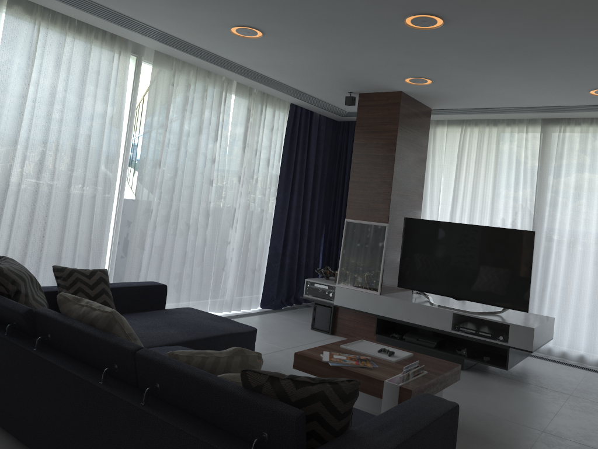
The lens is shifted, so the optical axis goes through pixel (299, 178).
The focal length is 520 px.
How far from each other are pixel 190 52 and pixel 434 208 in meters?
3.55

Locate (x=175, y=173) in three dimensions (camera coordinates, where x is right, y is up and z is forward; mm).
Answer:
(-1206, 49, 5037)

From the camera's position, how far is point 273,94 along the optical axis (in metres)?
6.05

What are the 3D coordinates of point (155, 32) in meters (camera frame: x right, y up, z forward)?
(-1.18, 1.20, 4.23)

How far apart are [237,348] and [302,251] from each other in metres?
4.69

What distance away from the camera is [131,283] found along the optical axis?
4.13 meters

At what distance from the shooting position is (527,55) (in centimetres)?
379

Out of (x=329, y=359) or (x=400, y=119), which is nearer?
(x=329, y=359)

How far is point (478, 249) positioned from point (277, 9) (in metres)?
2.84

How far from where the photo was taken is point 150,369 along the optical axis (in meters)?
2.02

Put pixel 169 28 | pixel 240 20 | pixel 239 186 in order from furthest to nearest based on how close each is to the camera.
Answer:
pixel 239 186 → pixel 169 28 → pixel 240 20

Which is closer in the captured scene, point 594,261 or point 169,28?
point 169,28

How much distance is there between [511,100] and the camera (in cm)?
511

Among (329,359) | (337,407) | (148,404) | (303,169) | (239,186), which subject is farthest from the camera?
(303,169)

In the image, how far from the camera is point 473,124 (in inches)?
247

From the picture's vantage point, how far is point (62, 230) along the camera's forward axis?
4.20 meters

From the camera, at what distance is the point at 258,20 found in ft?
12.1

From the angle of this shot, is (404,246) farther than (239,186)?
No

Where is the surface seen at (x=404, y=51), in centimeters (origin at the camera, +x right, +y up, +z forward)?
(82, 98, 399)

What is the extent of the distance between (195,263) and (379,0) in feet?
11.1

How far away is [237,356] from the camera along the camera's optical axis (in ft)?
6.91

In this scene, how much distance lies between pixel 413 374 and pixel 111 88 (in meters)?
3.37

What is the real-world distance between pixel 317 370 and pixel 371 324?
2.07 meters
